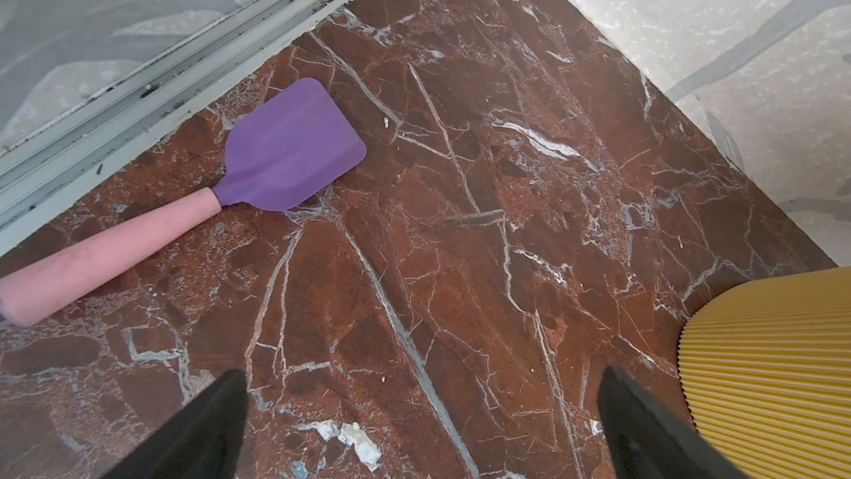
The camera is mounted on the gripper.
Query: Does the direction the gripper faces take it within 38 mm of the purple spatula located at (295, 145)? Yes or no?
Result: no
Query: lateral offset of the pink handle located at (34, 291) from the gripper fingers? Measure in mm. Positive means left.
Result: 186
Query: How far ahead, along the approach direction, is the purple spatula from the gripper fingers? Measure in mm.
Result: 170
